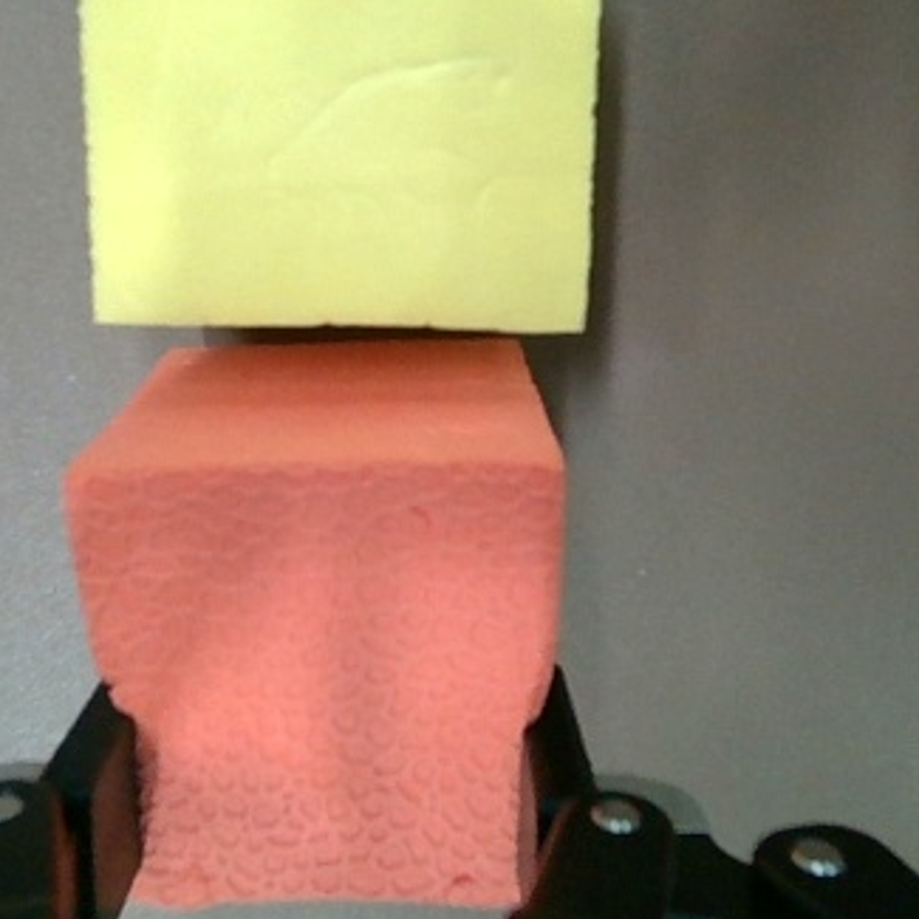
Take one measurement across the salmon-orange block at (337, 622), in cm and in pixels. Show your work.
Physical size ≈ 5.6 cm
Edges: (93, 625), (556, 621)
Apparent size = √((556 − 93)² + (625 − 621)²) = 463 px
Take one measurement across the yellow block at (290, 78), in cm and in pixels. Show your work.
Physical size ≈ 6.1 cm
Edges: (86, 74), (595, 86)
Apparent size = √((595 − 86)² + (86 − 74)²) = 509 px
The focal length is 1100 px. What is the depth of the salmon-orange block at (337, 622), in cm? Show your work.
Depth = focal length × physical size ÷ apparent size = 1100 × 5.6 ÷ 463 = 13.3 cm
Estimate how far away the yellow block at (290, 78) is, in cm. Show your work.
Depth = focal length × physical size ÷ apparent size = 1100 × 6.1 ÷ 509 = 13.2 cm
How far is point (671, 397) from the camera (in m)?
0.209
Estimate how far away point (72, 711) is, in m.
0.216
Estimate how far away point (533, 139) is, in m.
0.135
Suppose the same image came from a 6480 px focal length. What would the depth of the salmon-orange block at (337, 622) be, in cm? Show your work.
Depth = focal length × physical size ÷ apparent size = 6480 × 5.6 ÷ 463 = 78.4 cm
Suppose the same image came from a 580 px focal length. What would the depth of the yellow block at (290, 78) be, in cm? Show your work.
Depth = focal length × physical size ÷ apparent size = 580 × 6.1 ÷ 509 = 7.0 cm
